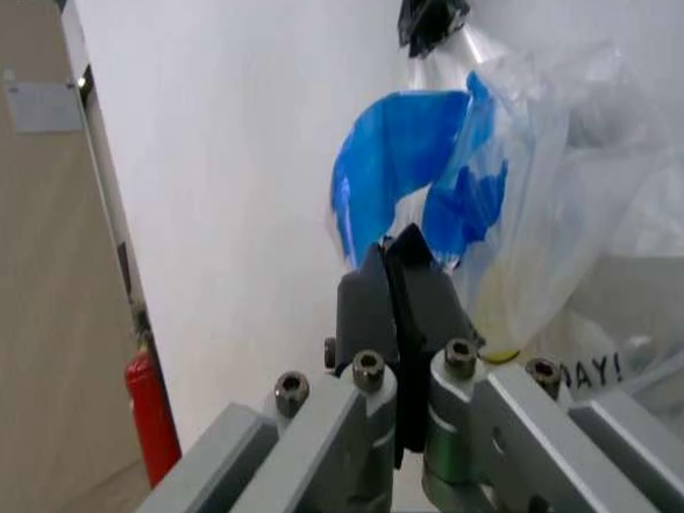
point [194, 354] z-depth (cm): 76
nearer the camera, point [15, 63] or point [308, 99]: point [308, 99]
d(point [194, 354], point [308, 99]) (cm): 47
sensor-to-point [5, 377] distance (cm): 157
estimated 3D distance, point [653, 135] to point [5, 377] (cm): 213
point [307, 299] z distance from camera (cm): 54
